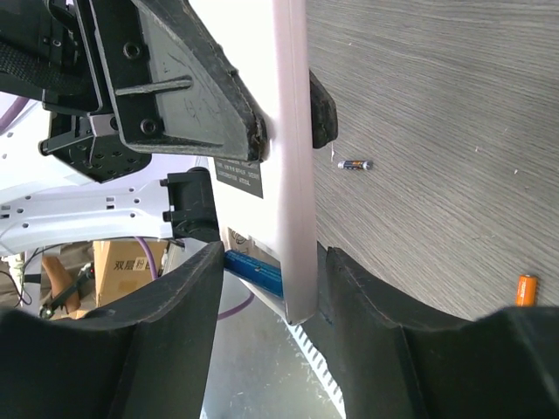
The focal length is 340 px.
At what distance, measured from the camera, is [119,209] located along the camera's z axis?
40.0 cm

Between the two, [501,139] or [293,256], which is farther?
[501,139]

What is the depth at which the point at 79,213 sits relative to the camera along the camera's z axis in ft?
1.266

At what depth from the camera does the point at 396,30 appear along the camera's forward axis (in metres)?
0.336

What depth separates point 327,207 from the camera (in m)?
0.406

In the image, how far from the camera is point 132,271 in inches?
34.17

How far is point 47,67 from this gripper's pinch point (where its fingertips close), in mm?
171

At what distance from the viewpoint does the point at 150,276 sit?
2.958ft

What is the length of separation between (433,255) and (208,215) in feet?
0.844

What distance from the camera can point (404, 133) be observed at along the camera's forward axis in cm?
32.3

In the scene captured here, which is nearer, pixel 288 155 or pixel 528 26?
pixel 288 155

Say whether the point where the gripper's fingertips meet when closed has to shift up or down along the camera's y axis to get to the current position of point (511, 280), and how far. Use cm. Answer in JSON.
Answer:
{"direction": "down", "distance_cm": 3.3}

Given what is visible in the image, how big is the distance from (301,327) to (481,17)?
368mm

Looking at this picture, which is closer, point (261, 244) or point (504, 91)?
point (261, 244)

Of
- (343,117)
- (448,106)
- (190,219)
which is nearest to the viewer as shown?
(448,106)

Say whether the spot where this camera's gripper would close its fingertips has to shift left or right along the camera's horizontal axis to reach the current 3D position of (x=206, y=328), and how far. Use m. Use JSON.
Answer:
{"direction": "left", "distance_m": 0.021}

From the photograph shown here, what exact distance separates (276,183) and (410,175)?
24.8 cm

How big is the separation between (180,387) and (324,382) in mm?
354

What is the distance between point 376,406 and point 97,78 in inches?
6.20

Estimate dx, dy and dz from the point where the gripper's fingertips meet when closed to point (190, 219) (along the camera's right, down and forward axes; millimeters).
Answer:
(-107, -5, 269)

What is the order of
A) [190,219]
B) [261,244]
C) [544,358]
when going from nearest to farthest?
[544,358] → [261,244] → [190,219]

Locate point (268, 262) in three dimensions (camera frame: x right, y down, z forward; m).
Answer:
(-0.005, 0.020, 0.130)

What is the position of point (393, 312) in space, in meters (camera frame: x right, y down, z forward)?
(0.025, 0.023, 0.075)

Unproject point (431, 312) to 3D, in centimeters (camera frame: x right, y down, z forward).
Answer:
(3.4, 2.3, 7.6)

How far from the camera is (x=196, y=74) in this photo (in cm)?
10.4

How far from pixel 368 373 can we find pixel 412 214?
0.259 m

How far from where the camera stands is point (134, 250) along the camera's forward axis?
0.842 metres
